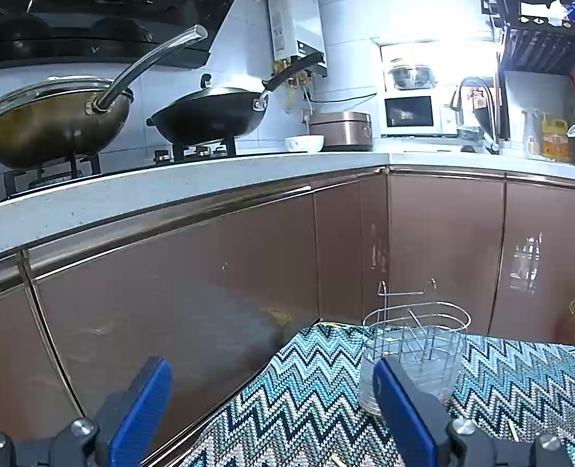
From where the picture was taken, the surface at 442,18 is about 1356 millimeters away.
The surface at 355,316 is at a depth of 995 millimeters.
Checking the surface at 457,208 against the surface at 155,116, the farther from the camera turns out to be the surface at 457,208.
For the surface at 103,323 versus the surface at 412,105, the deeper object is the surface at 412,105.
